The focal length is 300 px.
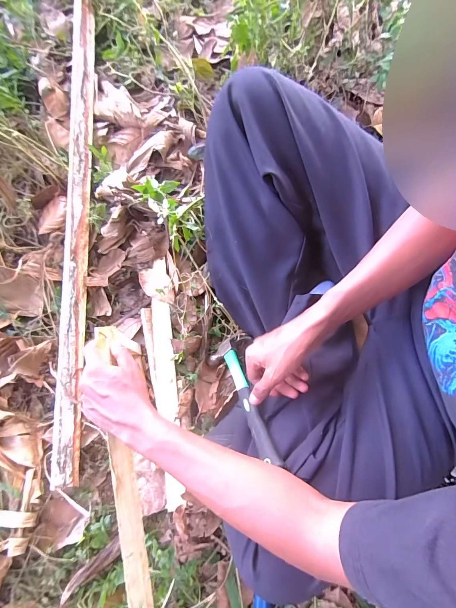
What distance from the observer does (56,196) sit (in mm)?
664

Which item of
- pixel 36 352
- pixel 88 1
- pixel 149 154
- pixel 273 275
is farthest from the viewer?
pixel 88 1

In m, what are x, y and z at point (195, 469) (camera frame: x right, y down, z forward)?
(-0.035, 0.180, 0.307)

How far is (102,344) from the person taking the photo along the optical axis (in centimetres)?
42.2

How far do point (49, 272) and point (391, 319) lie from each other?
610 mm

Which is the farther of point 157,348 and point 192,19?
point 192,19

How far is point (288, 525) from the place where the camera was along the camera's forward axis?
0.26m

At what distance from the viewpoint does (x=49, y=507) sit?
492mm

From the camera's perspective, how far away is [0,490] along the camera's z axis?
48.4cm

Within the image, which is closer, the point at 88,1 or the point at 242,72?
the point at 242,72

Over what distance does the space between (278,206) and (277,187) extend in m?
0.03

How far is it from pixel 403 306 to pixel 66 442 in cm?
58.3

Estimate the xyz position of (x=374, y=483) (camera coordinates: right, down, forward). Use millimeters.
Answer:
(166, 204, 313)

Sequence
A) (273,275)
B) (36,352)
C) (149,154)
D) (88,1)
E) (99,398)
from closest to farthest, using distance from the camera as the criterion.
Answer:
(99,398) → (273,275) → (36,352) → (149,154) → (88,1)

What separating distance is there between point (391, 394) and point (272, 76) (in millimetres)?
434

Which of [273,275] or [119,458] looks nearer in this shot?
[119,458]

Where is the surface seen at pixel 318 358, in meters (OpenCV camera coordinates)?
(0.138, 0.086, 0.450)

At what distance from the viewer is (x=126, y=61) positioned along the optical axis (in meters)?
0.72

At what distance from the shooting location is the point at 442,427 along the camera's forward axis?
35.4cm

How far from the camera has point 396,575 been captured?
0.18 m

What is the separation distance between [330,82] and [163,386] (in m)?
0.75

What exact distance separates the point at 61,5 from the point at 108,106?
0.34 metres

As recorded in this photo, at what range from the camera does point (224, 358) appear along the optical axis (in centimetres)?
53.9
